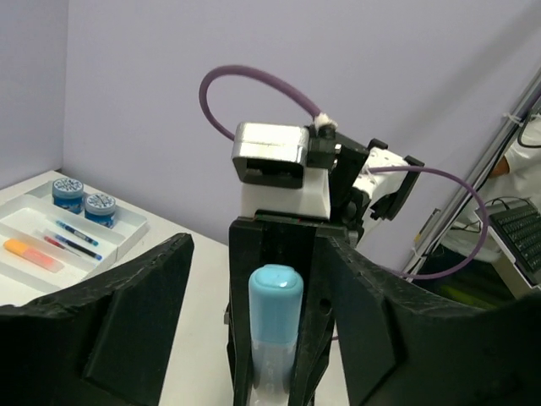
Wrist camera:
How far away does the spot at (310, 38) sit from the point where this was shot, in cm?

67.1 cm.

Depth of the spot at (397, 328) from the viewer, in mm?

66 mm.

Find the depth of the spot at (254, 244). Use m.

0.201 m.

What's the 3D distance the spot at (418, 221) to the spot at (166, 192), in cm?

65.7 cm.

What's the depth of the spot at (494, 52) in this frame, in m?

0.611 m.

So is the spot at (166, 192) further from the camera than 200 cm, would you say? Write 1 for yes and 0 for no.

0

